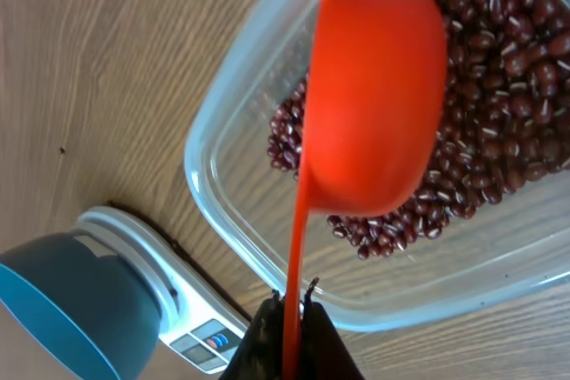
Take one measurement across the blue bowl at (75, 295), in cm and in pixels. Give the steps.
Physical span ≈ 13.8 cm
Edges: (25, 245), (144, 364)
Span in the image = √((144 − 25)² + (364 − 245)²) = 168 px
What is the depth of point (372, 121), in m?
0.074
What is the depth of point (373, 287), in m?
0.258
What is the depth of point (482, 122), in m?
0.136
